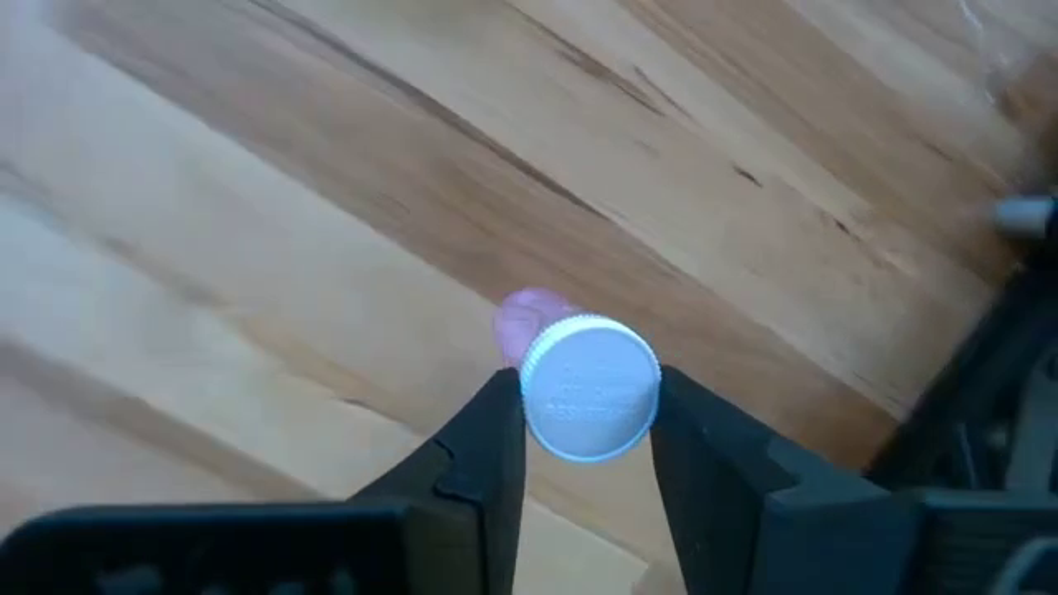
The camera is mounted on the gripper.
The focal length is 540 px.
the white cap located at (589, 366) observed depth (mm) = 96
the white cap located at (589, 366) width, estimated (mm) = 24
